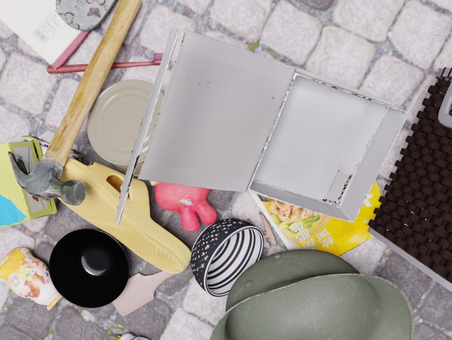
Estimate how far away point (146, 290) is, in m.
0.759
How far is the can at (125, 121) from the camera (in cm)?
69.0
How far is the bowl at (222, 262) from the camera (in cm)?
71.2
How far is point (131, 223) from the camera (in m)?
0.669
